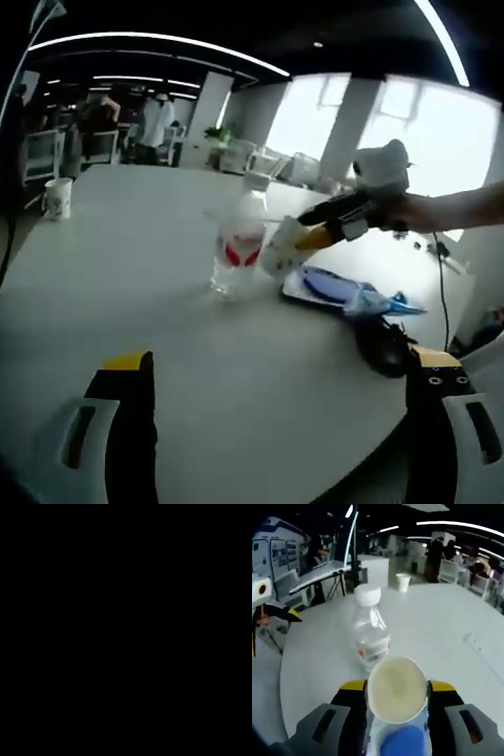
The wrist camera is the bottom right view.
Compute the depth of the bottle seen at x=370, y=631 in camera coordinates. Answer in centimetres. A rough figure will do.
14 cm

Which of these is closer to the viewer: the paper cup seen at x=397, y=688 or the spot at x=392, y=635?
the paper cup seen at x=397, y=688

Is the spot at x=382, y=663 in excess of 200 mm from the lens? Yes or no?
no

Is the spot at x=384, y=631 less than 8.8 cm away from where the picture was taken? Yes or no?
no

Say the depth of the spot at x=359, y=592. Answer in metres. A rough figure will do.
0.12 m

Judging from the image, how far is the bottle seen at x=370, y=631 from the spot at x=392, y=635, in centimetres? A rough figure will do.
18 cm

